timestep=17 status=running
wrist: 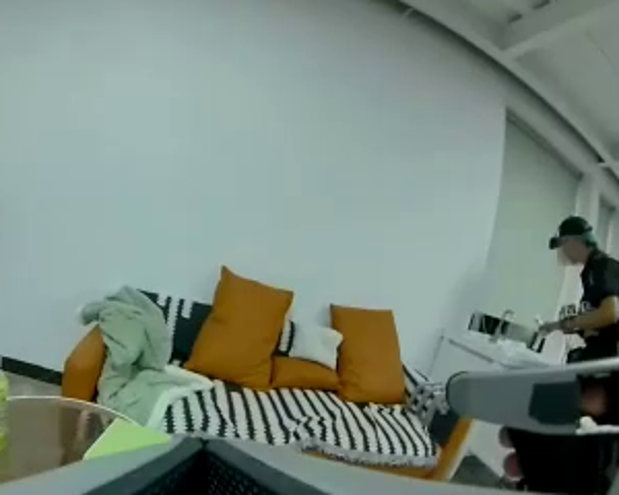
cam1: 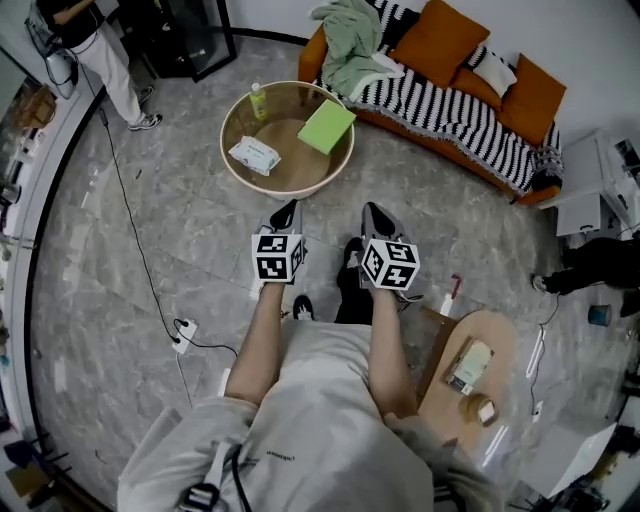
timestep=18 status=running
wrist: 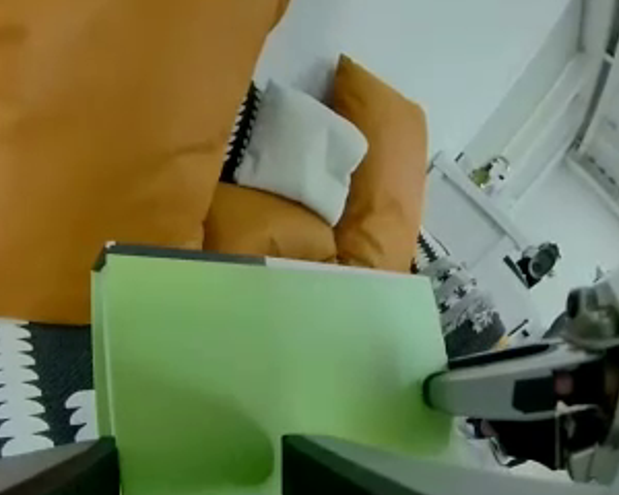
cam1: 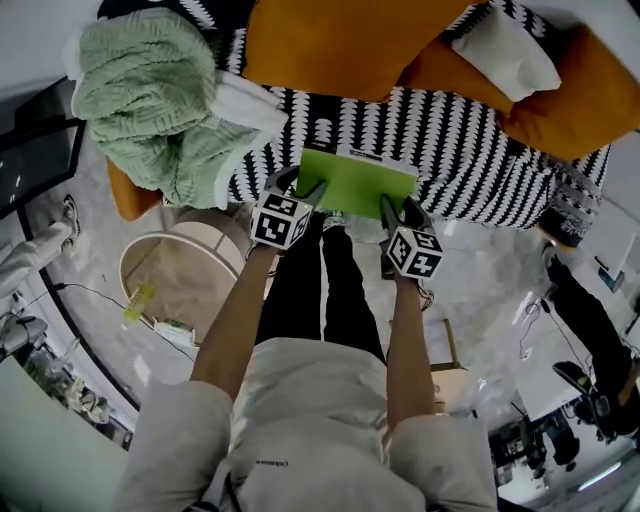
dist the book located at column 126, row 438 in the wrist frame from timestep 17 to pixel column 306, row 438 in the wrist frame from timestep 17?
0.68 metres
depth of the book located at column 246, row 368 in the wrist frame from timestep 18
0.10 metres
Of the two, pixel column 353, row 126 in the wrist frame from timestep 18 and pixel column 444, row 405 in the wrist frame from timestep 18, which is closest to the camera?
pixel column 444, row 405 in the wrist frame from timestep 18
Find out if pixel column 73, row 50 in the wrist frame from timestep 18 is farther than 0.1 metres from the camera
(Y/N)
Y
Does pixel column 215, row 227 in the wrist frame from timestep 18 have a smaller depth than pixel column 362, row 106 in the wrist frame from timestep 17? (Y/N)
Y
